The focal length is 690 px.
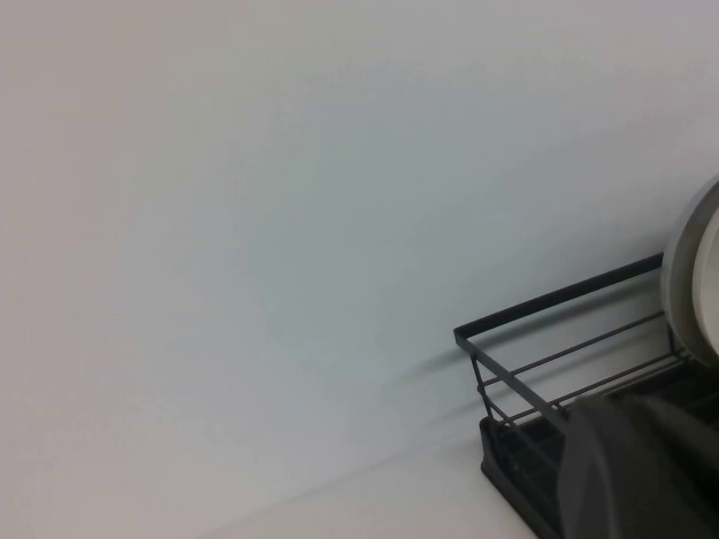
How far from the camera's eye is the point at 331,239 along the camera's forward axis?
1.761 feet

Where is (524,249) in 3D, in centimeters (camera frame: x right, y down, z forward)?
(13.9, -1.7, 58.9)

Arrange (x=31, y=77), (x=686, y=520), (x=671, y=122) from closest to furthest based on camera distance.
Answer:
1. (x=686, y=520)
2. (x=31, y=77)
3. (x=671, y=122)

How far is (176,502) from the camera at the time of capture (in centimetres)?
55.2

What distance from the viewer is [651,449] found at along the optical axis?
0.091 metres

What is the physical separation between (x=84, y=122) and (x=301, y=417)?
0.912 feet

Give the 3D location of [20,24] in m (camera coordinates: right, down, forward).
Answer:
(-0.217, -0.157, 0.448)

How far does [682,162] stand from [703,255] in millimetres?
95

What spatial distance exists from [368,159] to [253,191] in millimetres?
91

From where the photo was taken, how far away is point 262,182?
511 mm

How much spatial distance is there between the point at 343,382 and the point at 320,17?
0.925 ft

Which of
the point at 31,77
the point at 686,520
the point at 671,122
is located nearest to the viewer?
the point at 686,520

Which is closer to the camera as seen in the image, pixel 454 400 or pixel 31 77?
pixel 31 77

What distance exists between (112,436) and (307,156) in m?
0.256

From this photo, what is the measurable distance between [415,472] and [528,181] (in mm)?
264

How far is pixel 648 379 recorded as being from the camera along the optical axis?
616 millimetres

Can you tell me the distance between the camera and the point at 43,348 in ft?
1.615

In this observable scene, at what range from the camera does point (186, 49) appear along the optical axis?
47.7 cm

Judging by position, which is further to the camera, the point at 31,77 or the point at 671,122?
the point at 671,122

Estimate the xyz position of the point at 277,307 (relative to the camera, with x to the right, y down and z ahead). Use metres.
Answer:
(-0.063, 0.030, 0.538)

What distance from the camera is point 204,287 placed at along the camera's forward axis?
1.695 feet

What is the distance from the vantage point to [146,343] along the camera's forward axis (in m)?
0.514

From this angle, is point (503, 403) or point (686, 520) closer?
point (686, 520)
